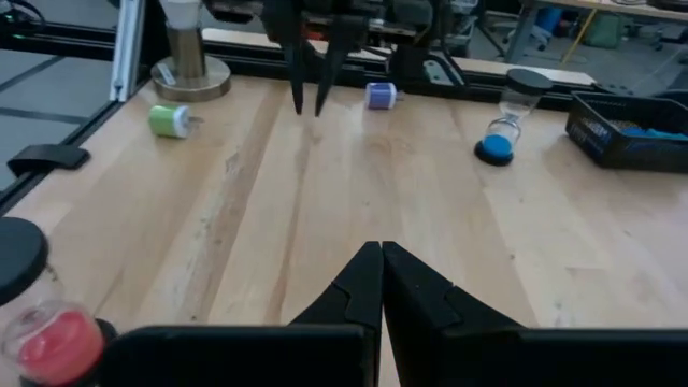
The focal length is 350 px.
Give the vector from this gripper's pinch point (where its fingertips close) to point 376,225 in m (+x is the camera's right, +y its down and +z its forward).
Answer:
(0.017, 0.008, 0.203)

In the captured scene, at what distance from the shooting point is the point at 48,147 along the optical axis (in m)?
0.329

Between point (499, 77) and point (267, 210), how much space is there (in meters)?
0.459

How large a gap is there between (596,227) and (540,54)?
3546 mm

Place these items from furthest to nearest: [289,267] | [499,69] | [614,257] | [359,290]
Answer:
1. [499,69]
2. [614,257]
3. [289,267]
4. [359,290]

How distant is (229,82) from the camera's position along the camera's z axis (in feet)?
1.534

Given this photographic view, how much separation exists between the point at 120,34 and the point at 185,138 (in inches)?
6.73

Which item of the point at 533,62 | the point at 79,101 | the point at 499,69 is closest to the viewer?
the point at 499,69

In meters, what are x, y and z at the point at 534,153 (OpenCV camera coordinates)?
(0.238, -0.053, 0.435)

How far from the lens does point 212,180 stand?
33.4 cm

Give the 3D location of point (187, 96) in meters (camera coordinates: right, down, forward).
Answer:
(-0.195, -0.122, 0.429)

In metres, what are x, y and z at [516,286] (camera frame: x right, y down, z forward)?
(0.137, 0.073, 0.278)

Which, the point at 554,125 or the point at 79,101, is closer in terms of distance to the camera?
the point at 554,125

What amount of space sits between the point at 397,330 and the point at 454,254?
22.7 cm

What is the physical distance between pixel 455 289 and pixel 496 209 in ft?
0.991

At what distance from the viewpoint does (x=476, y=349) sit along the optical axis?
0.044 meters

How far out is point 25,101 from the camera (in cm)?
180.7

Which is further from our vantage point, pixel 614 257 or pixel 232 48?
pixel 232 48

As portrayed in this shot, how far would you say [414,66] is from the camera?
1.671 feet

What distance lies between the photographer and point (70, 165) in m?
0.318

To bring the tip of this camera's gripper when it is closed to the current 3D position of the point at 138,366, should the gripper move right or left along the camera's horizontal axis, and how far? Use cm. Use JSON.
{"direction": "left", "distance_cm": 3.2}

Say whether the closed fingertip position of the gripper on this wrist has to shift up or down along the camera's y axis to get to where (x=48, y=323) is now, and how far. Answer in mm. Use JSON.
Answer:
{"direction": "down", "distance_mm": 42}

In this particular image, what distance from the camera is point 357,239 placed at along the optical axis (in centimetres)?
29.7

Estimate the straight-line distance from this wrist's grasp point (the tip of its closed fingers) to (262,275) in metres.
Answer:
0.172

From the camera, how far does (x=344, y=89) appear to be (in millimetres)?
513

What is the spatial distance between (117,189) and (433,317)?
1.092 feet

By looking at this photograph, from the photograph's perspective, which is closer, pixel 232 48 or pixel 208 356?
pixel 208 356
